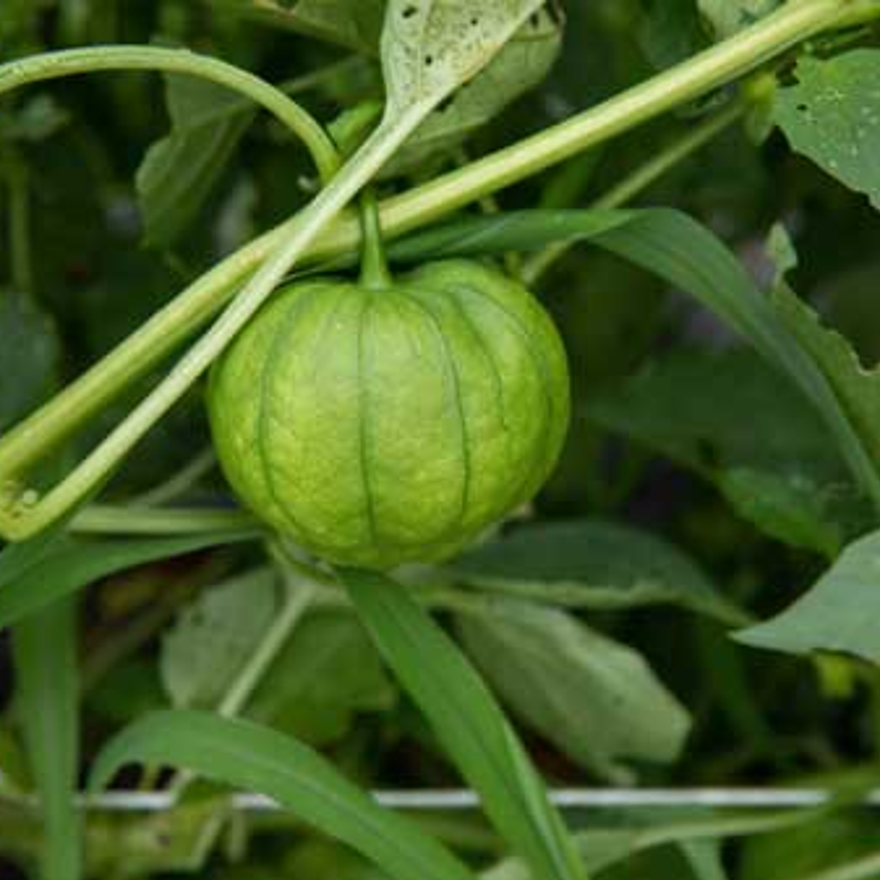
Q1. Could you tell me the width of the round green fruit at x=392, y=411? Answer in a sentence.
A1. The round green fruit at x=392, y=411 measures 0.043 metres across.

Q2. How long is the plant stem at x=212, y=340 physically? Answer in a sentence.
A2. The estimated length of the plant stem at x=212, y=340 is 0.074 metres.

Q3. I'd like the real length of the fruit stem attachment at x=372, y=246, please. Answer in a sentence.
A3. The physical length of the fruit stem attachment at x=372, y=246 comes to roughly 0.012 metres.

